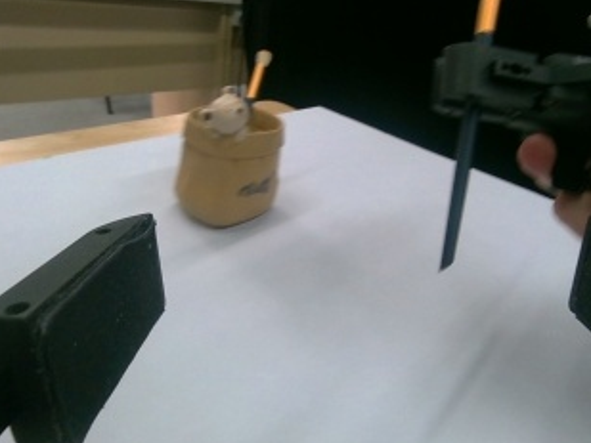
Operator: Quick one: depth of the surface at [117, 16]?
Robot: approx. 1476 millimeters
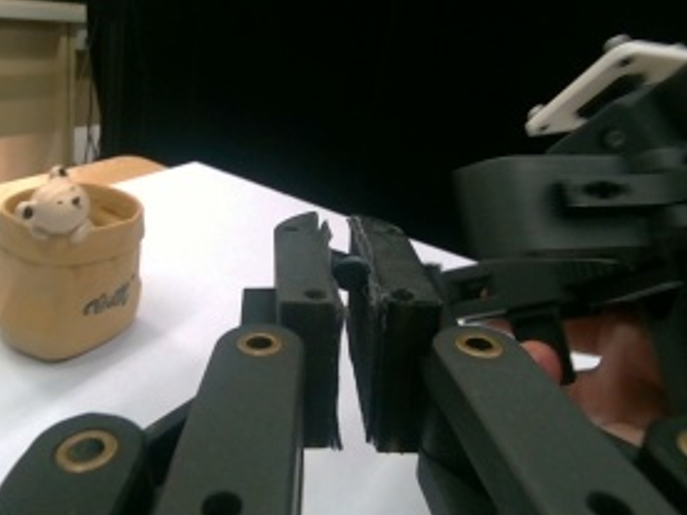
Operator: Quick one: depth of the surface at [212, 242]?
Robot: approx. 449 millimeters
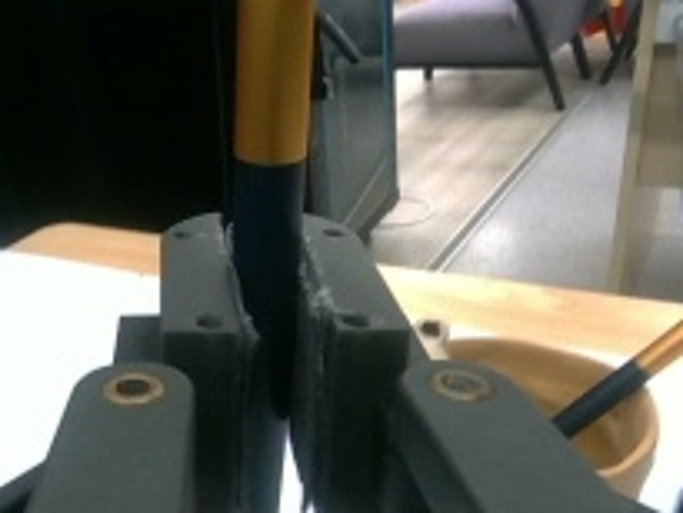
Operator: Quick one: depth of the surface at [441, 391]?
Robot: approx. 78 millimeters
